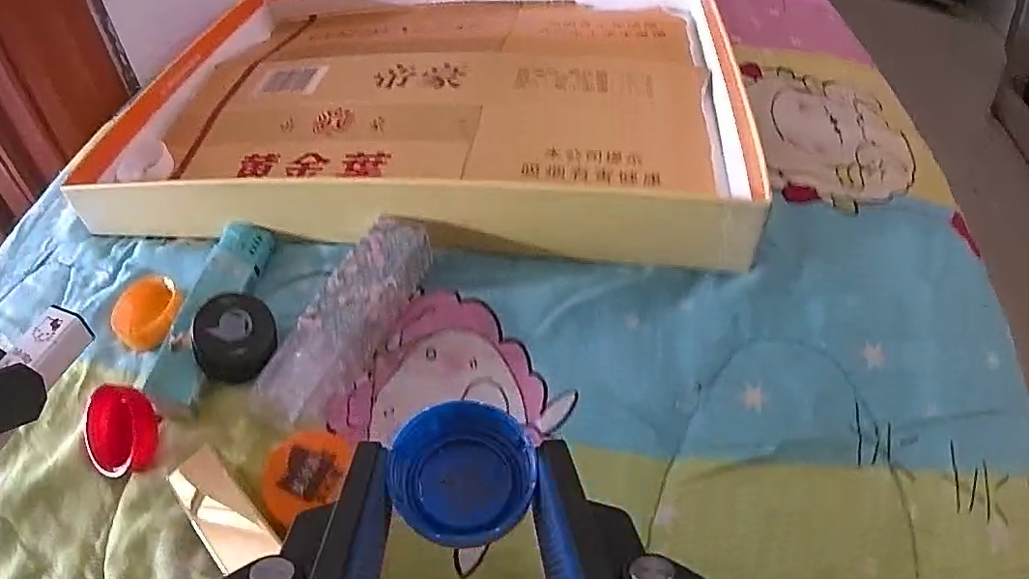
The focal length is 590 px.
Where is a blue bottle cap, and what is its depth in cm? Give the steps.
Position in the image: (462, 465)
Edges: (414, 417), (510, 528)
Size in pixels = √((510 − 414)² + (528 − 417)²) = 147 px
Physical size ≈ 2.9 cm
Depth = focal length × physical size ÷ size in pixels = 590 × 2.9 ÷ 147 = 11.6 cm
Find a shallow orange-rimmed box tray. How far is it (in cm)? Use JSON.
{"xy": [483, 212], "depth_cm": 19.5}
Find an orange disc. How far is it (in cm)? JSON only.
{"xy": [306, 469], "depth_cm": 15.3}
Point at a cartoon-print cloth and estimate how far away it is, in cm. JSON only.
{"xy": [800, 425], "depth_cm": 15.3}
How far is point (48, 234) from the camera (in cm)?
26.7
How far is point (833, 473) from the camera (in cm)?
14.1
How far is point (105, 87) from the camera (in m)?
0.363
